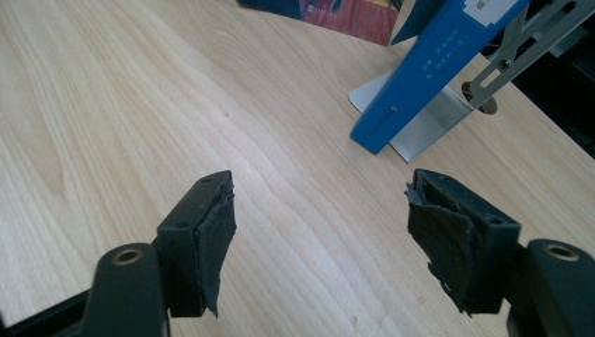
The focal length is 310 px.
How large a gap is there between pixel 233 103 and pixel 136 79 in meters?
0.070

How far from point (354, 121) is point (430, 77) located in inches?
3.44

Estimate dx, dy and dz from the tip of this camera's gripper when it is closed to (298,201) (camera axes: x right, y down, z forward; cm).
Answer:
(-0.8, 1.7, 10.1)

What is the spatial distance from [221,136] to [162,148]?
4.0 cm

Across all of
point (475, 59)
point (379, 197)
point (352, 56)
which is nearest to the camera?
point (379, 197)

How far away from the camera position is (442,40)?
0.562 ft

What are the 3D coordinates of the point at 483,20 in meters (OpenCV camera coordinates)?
(0.096, -0.076, 0.155)

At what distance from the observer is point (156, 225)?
17.6 cm

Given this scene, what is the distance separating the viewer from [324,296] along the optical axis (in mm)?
187

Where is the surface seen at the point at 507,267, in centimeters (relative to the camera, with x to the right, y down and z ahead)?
(4.8, 2.3, 6.9)

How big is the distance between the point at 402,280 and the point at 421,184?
138mm

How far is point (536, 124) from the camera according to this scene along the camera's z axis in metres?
0.365

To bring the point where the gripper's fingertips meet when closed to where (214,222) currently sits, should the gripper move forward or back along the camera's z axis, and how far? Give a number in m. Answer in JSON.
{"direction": "back", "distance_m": 0.034}

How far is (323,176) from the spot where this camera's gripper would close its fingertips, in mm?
118

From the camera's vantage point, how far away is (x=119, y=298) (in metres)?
0.053

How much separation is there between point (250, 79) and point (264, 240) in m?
0.137

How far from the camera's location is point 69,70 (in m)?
0.206

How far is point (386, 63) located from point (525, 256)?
297 millimetres

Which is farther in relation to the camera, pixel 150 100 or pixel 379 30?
pixel 379 30

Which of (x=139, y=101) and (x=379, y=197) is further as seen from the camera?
(x=379, y=197)

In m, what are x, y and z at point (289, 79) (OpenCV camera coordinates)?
(-0.006, -0.079, 0.269)

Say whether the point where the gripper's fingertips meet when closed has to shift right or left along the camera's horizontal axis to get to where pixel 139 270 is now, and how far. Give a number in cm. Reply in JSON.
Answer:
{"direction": "left", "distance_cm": 4.0}

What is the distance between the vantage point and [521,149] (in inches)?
12.97

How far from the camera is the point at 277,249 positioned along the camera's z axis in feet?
0.631

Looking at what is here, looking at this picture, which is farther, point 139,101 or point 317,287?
point 139,101

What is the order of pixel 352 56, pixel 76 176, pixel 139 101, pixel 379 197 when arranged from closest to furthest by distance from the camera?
1. pixel 76 176
2. pixel 139 101
3. pixel 379 197
4. pixel 352 56

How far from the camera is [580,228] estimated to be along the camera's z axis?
0.296 metres
